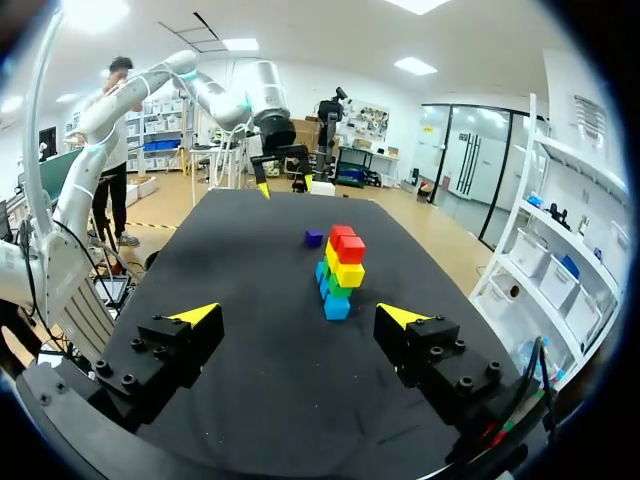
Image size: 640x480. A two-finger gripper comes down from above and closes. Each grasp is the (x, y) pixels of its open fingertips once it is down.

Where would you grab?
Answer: [[323, 255], [367, 257]]

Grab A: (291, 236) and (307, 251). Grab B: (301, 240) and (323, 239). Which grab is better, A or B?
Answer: B

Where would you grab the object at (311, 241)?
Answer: [[303, 241], [323, 240]]

